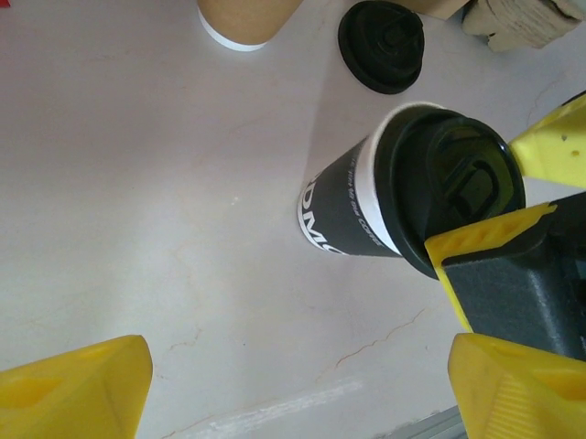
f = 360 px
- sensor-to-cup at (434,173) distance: 162 millimeters.
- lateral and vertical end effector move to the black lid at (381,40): Right 73 millimeters, up 77 millimeters.
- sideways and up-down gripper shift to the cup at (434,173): Right 61 millimeters, up 20 millimeters.
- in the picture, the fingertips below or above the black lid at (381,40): Below.
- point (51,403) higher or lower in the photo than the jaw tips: Lower.
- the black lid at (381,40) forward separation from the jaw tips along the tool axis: 279 millimeters.
